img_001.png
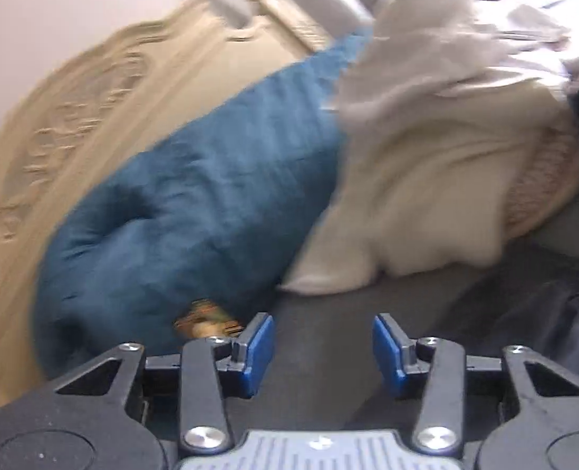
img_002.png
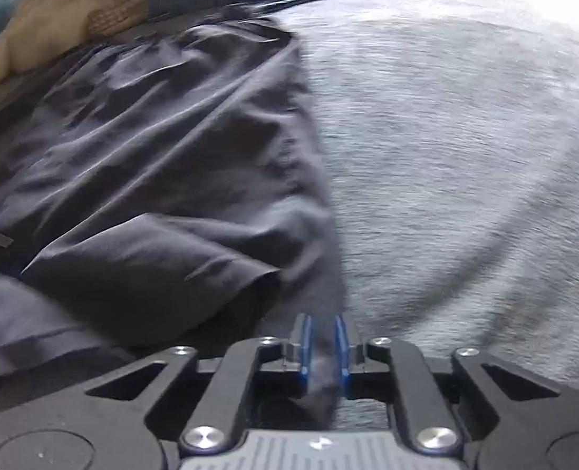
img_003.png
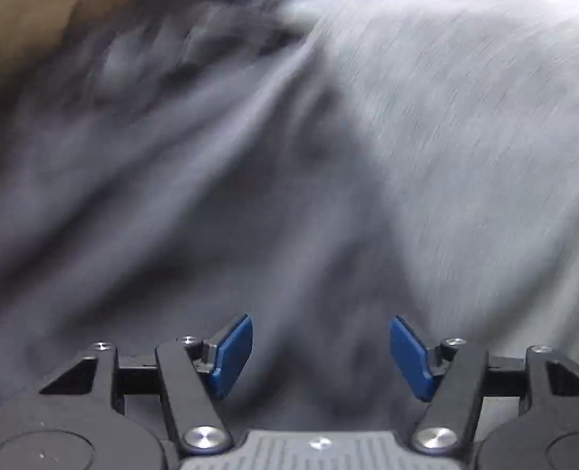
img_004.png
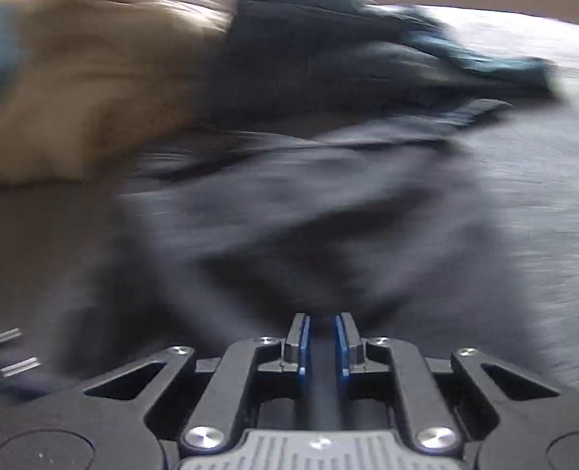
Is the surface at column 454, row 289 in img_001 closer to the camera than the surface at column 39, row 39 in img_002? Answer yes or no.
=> Yes
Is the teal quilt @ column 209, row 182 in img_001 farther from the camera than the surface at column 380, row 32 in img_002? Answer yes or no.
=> Yes
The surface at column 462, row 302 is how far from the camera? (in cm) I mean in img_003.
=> ~18.1 cm
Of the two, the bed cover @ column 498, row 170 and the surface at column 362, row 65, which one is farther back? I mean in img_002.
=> The surface at column 362, row 65
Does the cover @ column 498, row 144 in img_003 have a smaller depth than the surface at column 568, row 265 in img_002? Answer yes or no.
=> No
